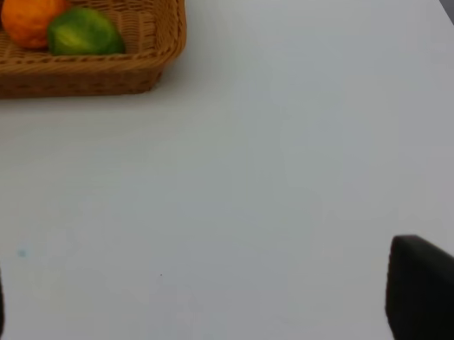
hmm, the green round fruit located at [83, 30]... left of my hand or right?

Left.

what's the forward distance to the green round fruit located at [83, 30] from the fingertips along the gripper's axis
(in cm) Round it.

41 centimeters.

